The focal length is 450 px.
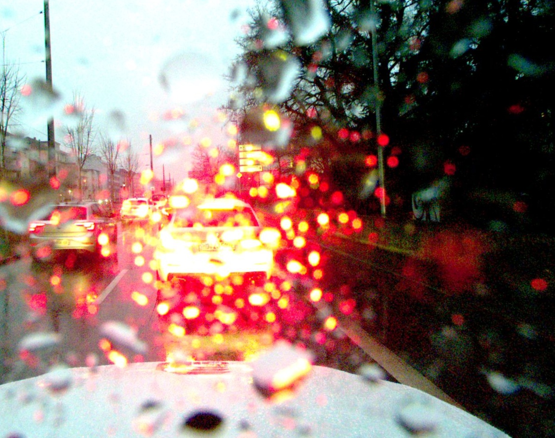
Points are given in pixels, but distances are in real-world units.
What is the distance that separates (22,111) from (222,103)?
75.2 ft

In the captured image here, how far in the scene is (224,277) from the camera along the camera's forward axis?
6393 millimetres

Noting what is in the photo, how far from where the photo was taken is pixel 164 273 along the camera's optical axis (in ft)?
20.4

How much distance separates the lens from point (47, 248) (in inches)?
377

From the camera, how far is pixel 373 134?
15372 millimetres

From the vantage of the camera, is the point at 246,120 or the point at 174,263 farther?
the point at 246,120

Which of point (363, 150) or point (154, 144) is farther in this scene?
point (154, 144)

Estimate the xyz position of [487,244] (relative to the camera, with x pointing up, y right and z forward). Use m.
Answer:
(-0.37, 3.14, 7.77)

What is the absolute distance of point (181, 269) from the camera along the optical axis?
629cm

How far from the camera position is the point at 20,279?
7649 millimetres

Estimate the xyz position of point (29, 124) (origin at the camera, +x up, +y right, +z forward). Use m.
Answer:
(2.97, -7.97, 12.97)

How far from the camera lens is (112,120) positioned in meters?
32.1

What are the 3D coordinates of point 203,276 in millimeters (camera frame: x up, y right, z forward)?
(-804, -1085, 6352)

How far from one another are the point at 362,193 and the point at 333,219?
275 centimetres

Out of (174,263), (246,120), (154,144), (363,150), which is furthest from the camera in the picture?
(154,144)

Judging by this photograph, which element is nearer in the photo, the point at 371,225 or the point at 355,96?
the point at 371,225

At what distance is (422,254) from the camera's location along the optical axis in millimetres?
9786

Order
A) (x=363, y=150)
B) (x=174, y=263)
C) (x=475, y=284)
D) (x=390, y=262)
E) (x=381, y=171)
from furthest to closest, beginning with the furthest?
(x=363, y=150), (x=381, y=171), (x=390, y=262), (x=475, y=284), (x=174, y=263)

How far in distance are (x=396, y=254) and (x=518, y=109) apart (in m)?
3.90

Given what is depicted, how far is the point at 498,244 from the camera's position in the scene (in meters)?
7.53

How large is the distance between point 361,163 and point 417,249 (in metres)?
7.58

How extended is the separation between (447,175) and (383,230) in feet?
13.0

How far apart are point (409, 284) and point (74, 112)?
20.6m
